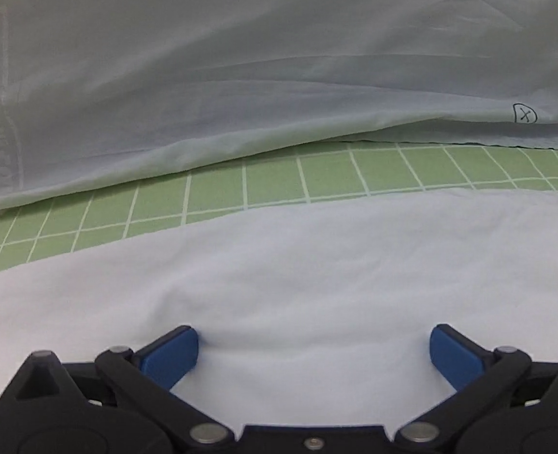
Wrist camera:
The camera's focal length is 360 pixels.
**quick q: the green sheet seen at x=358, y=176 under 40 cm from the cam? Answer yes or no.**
yes

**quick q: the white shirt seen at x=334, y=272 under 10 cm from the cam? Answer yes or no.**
no

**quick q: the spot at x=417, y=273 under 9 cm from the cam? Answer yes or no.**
no

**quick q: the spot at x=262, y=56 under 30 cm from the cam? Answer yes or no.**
yes

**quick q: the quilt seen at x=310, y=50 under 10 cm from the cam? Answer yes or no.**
no

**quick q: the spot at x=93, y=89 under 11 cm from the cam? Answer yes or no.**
no

